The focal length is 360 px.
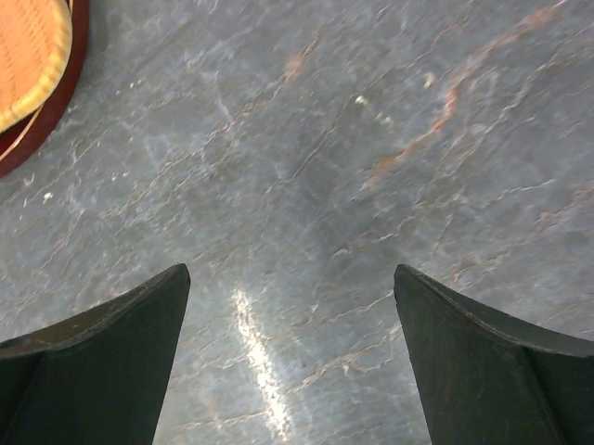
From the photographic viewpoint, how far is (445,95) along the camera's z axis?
0.24 meters

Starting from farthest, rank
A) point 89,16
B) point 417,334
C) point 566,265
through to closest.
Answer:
point 89,16
point 566,265
point 417,334

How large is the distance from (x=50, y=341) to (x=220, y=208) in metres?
0.20

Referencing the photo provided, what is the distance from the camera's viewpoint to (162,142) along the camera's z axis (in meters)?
0.28

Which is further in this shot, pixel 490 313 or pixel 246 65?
pixel 246 65

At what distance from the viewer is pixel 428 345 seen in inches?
4.40

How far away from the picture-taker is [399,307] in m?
0.14

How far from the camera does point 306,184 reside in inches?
10.24

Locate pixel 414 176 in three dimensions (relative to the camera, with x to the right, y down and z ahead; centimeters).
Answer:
(8.1, -3.2, 24.6)

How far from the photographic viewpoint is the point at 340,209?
255 millimetres

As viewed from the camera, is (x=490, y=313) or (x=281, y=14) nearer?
(x=490, y=313)

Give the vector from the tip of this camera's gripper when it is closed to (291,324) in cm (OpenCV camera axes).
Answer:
(0.0, 5.1, 10.8)

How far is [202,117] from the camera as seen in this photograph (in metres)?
0.28

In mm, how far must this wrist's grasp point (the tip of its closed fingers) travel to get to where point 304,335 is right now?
121

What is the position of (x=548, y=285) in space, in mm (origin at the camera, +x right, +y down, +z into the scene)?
(160, 39, 226)

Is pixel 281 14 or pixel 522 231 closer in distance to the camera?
pixel 522 231

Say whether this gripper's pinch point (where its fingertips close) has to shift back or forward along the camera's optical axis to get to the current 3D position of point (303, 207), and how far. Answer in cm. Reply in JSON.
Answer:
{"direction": "forward", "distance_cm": 11.1}

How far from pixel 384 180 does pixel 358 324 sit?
10.1 cm

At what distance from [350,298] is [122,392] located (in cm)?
17.8

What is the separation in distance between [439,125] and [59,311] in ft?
1.07

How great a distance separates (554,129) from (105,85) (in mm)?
335

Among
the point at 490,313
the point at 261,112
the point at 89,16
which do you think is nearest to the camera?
the point at 490,313

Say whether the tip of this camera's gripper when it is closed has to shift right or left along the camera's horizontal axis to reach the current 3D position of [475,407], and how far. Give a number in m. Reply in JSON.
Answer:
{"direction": "right", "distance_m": 0.044}

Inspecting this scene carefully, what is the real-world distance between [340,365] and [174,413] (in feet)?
0.43

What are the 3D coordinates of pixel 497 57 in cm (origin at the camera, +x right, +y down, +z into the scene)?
(13.5, -11.1, 24.0)

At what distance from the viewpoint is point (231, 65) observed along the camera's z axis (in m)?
0.28

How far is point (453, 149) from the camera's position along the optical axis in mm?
242
